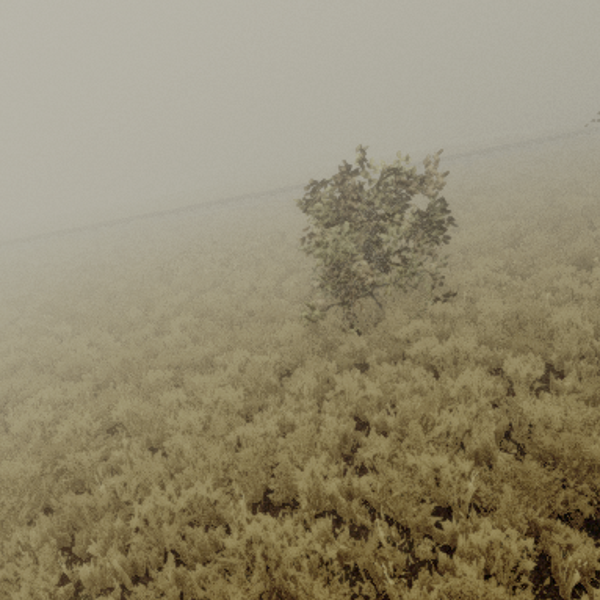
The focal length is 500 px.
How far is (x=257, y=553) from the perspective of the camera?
4.15 meters

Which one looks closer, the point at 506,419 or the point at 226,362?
the point at 506,419

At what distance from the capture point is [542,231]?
1395 cm

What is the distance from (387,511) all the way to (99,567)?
291 cm

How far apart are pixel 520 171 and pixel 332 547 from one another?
25515 millimetres

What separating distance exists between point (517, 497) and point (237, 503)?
2845mm

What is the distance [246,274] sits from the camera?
14951 millimetres

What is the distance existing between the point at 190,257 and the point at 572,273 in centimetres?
1180

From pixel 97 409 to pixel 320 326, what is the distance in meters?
4.13

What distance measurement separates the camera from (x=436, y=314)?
30.2 feet

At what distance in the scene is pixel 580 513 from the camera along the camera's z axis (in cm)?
463

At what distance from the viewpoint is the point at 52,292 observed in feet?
54.6

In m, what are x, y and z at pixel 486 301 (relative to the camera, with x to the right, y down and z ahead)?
(3.50, 0.07, 9.86)

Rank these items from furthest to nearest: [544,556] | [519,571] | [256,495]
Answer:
[256,495] → [544,556] → [519,571]

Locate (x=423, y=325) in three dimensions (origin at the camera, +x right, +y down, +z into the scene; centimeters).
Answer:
(199, 44, 837)

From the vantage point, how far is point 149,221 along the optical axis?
30983 mm

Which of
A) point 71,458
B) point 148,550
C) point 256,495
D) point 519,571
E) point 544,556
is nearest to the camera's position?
point 519,571

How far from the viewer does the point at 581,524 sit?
15.3ft

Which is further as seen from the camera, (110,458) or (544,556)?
(110,458)

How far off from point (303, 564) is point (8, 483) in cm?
369

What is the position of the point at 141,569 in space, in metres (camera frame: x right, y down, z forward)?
(-1.59, 2.70, 4.72)

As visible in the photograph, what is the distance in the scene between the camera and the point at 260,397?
7832 mm

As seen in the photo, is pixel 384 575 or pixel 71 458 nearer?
pixel 384 575
